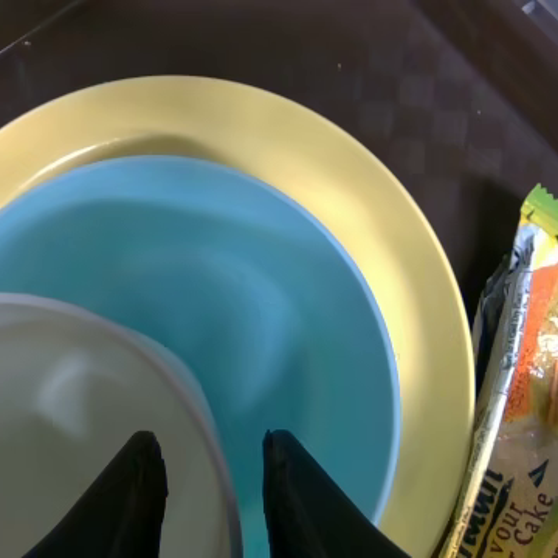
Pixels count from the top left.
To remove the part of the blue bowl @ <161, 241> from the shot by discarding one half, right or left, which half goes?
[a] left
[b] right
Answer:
[a]
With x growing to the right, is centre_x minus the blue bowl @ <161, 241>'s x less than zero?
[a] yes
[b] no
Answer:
[b]
